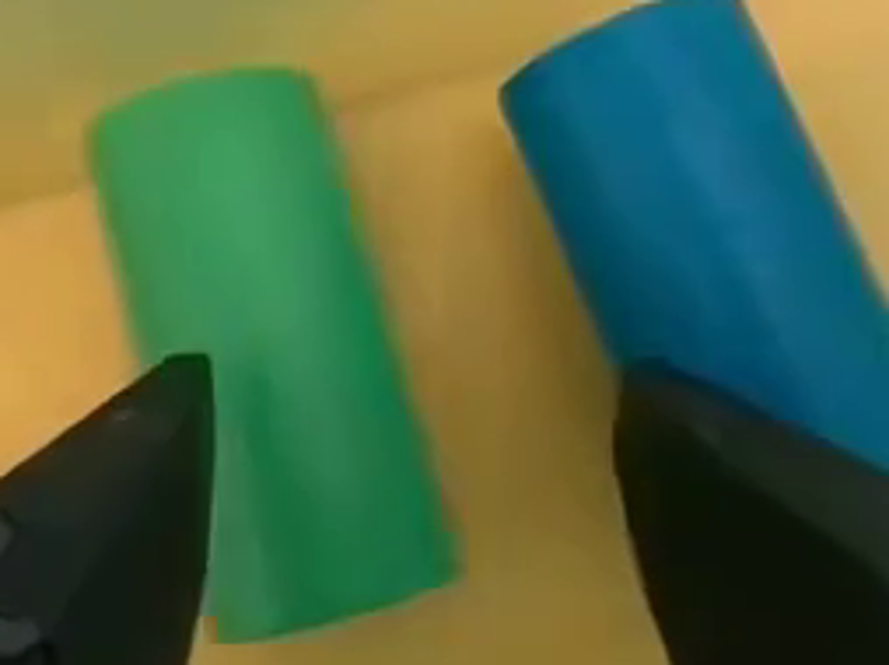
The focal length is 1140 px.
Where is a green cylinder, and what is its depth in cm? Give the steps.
Location: (246, 274)
Edges: (195, 80), (342, 616)
Span in the image = √((342 − 195)² + (616 − 80)²) = 556 px
Actual span ≈ 6.0 cm
Distance = focal length × actual span ÷ span in the image = 1140 × 6.0 ÷ 556 = 12.3 cm
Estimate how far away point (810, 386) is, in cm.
10.3
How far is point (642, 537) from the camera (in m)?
0.098
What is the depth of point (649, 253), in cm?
11.0
